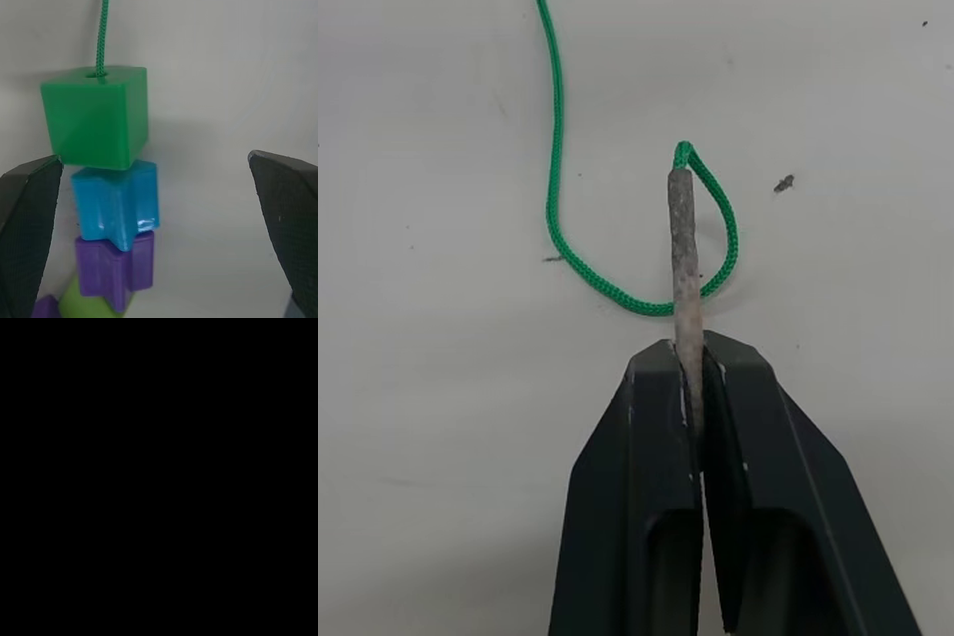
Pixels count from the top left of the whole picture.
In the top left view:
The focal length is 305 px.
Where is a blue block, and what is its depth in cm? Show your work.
Pixel: (115, 203)
Edges: (78, 213), (157, 202)
Size in the image = √((157 − 78)² + (213 − 202)²) = 80 px
Actual size ≈ 3.3 cm
Depth = focal length × actual size / size in the image = 305 × 3.3 / 80 = 12.6 cm
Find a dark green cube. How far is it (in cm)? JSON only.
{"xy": [96, 115], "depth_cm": 9.4}
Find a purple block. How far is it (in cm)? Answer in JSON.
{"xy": [114, 273], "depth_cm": 12.5}
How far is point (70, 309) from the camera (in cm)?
15.3
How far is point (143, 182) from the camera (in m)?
0.120
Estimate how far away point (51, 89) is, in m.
0.096
